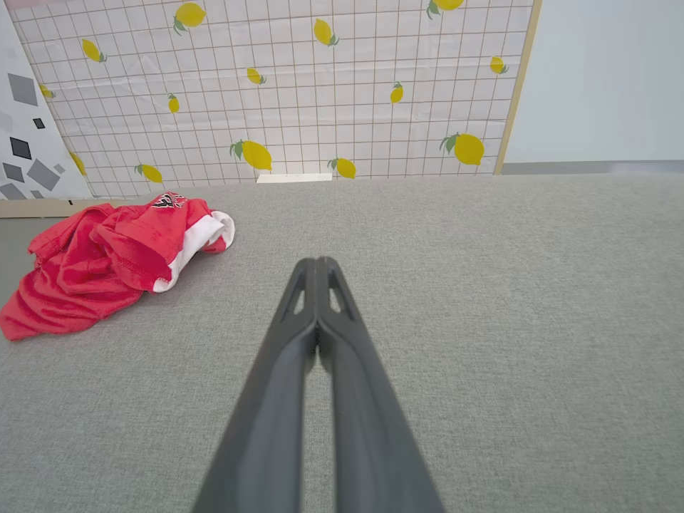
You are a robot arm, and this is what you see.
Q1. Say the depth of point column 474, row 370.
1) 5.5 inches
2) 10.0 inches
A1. 2) 10.0 inches

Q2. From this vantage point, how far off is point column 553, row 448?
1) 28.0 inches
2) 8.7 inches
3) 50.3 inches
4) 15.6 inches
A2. 2) 8.7 inches

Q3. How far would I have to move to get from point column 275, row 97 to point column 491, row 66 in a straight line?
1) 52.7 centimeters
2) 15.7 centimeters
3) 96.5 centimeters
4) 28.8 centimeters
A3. 1) 52.7 centimeters

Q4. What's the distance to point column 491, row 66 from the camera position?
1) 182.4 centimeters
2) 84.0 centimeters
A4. 2) 84.0 centimeters

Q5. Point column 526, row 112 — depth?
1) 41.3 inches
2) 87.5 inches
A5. 1) 41.3 inches

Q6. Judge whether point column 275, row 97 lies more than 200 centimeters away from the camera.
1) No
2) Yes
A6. 1) No

